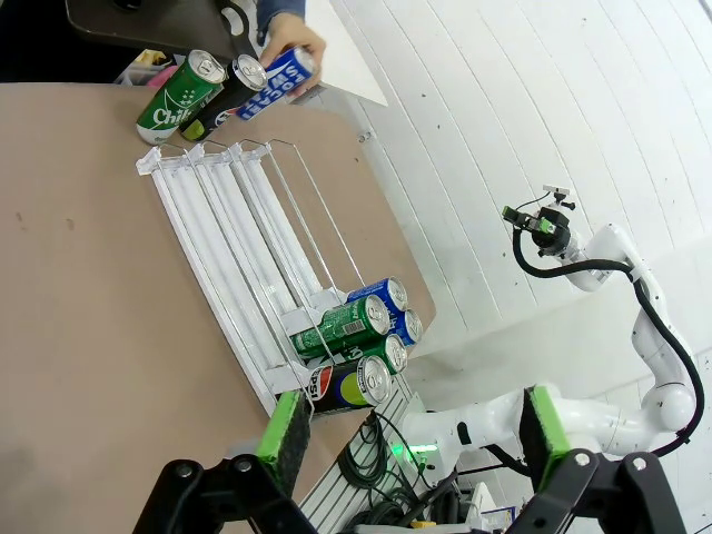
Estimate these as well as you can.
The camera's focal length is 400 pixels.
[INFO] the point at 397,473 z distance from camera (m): 0.88
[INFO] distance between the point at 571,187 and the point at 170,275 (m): 1.64
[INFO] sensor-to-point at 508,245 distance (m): 1.73
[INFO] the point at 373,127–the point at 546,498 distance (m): 1.98
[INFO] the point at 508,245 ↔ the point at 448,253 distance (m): 0.29
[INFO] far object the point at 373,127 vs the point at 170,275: point at 373,127
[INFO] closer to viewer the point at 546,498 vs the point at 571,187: point at 546,498
